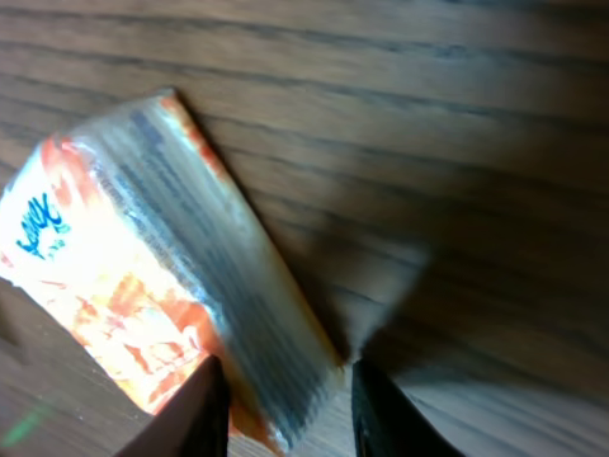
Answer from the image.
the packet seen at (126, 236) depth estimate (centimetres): 7
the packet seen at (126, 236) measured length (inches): 3
